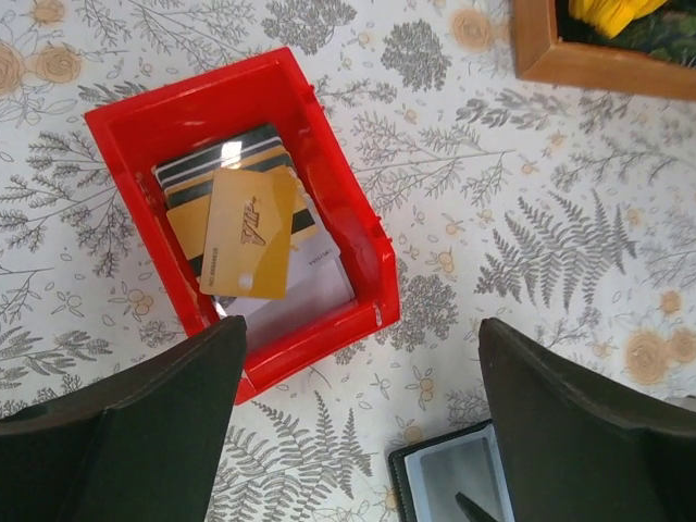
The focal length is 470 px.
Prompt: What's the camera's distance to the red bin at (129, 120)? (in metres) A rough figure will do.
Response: 0.26 metres.

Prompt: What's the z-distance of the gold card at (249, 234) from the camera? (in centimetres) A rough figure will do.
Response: 31 centimetres.

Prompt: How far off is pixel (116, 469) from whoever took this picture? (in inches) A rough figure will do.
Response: 3 inches.

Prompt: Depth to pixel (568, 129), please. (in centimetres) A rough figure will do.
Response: 40 centimetres.

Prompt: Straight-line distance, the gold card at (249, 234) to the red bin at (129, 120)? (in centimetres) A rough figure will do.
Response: 10 centimetres.

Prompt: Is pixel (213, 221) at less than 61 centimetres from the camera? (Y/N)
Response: Y.

